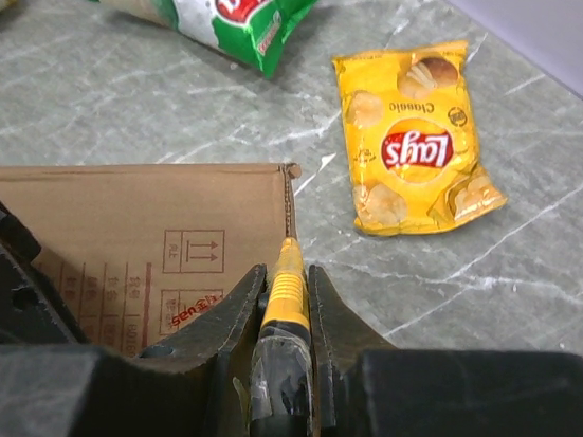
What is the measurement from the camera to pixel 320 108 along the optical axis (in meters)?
0.524

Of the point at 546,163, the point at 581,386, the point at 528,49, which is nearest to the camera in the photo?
the point at 581,386

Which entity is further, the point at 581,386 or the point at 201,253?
the point at 201,253

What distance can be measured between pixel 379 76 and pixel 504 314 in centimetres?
31.1

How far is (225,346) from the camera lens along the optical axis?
0.079 m

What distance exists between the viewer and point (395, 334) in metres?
0.448

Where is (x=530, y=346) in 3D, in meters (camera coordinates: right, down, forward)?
(0.261, 0.140, 0.442)

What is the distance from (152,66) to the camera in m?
0.544

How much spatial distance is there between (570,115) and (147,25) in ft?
1.850

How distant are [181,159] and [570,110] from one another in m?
0.494

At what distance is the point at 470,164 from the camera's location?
0.477 metres

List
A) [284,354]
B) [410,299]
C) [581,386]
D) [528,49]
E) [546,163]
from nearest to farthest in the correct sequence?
[581,386]
[284,354]
[410,299]
[546,163]
[528,49]

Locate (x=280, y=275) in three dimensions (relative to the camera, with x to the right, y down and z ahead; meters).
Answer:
(-0.003, 0.017, 0.126)

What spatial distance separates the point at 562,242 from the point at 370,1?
397 mm

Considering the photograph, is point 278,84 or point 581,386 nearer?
point 581,386

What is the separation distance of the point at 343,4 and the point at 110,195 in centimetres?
47.7

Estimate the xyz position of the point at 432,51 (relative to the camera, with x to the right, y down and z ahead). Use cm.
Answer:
(17.5, -20.8, 51.4)

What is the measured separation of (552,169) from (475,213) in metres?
0.141

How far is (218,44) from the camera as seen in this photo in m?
0.490

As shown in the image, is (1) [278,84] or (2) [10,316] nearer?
(2) [10,316]

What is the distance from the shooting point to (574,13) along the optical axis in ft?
1.527

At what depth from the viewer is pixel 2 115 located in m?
0.529

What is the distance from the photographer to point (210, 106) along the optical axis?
0.527 meters
